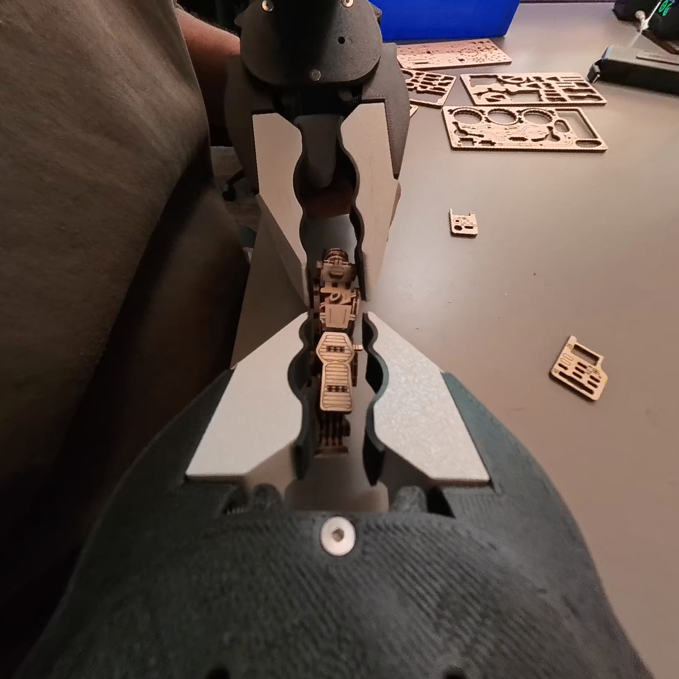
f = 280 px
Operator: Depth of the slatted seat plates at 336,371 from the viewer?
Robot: 5.1 in or so.
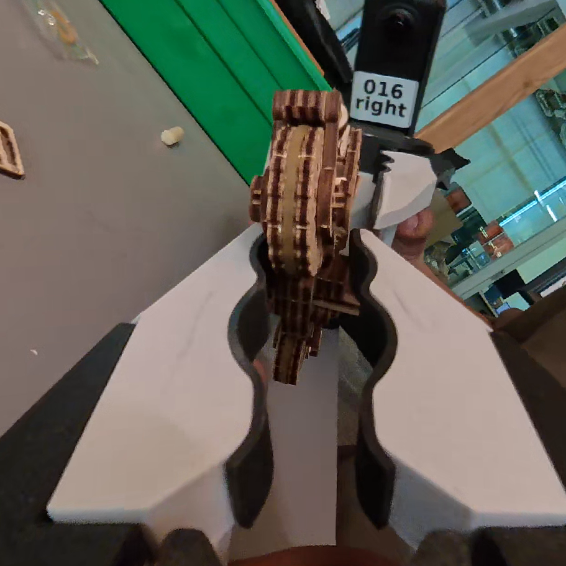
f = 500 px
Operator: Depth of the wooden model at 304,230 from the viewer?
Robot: 4.3 in or so.
